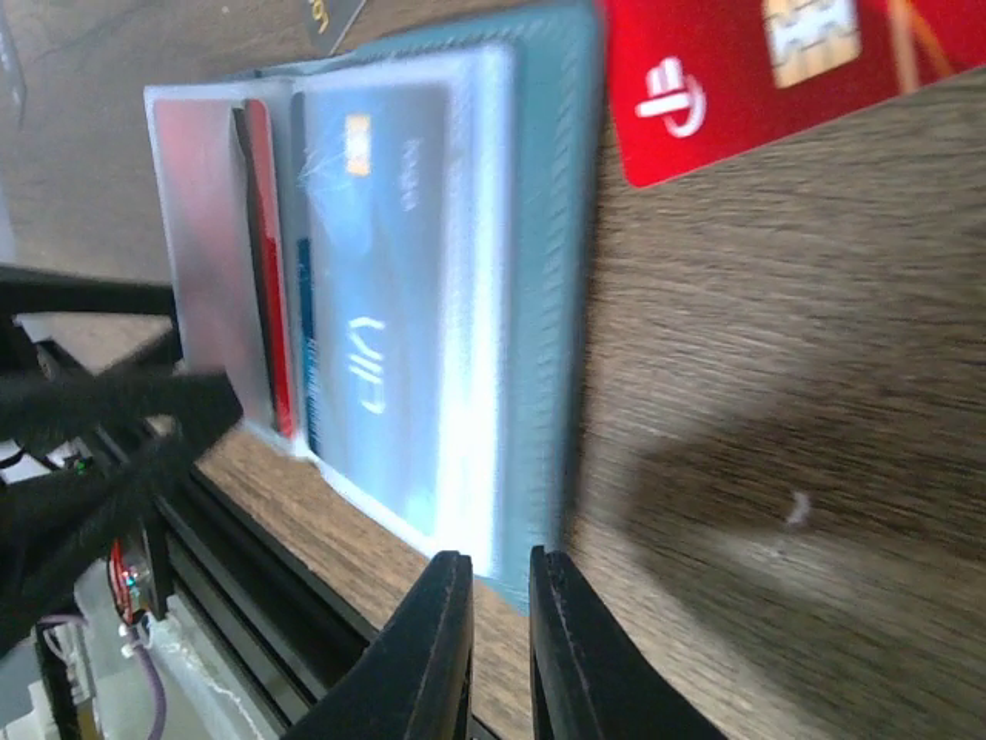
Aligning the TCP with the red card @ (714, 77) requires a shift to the right.
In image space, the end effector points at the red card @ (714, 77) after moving up.
